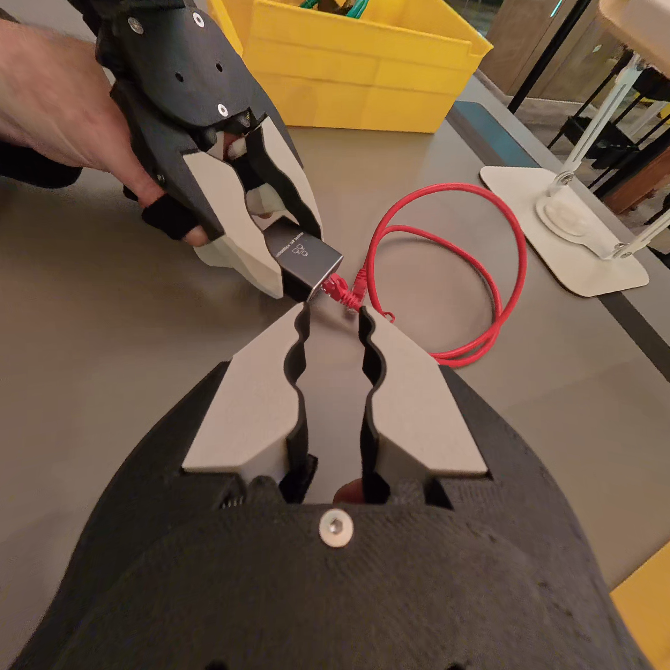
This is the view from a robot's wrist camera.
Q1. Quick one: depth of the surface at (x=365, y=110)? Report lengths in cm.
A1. Roughly 35.4 cm from the viewpoint.

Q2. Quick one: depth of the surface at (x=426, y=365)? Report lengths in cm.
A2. Roughly 9.3 cm from the viewpoint.

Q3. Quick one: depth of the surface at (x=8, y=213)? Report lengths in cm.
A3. Roughly 20.8 cm from the viewpoint.

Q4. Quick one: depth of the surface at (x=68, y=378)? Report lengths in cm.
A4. Roughly 16.9 cm from the viewpoint.

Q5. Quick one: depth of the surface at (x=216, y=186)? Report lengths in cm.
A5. Roughly 15.6 cm from the viewpoint.

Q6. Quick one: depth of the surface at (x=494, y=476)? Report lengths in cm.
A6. Roughly 6.2 cm from the viewpoint.

